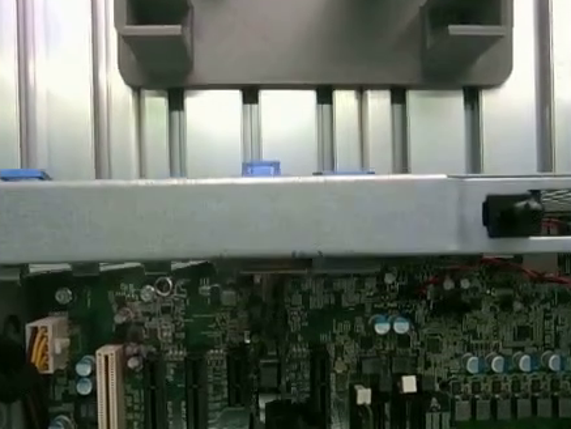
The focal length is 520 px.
[request] Quick one: depth of the surface at (260, 17) (centimetres)? Format: JSON
[reply] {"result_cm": 27.9}
[request] Checking: how far is the green motherboard at (285, 331) from my camera right now (centimetres)? Format: JSON
[reply] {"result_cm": 25.2}
[request] How far off is the surface at (85, 313) from whoever took this picture (centimetres)? Format: JSON
[reply] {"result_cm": 24.8}
[request] How far away does the surface at (375, 84) sit from the point where this was shot (centimetres)? Format: JSON
[reply] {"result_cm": 28.2}
[request] quick q: the surface at (294, 84) under 10 centimeters from the cam? Format: JSON
[reply] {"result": false}
[request] Can you measure the surface at (294, 84) to the green motherboard at (285, 331) (centimetres)? Format: JSON
[reply] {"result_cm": 12.9}
[request] How far away does the surface at (194, 209) sit from the point where this was shot (centimetres)? Format: JSON
[reply] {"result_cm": 10.5}
[request] The surface at (268, 321) — depth (centimetres)? Format: JSON
[reply] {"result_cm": 25.3}
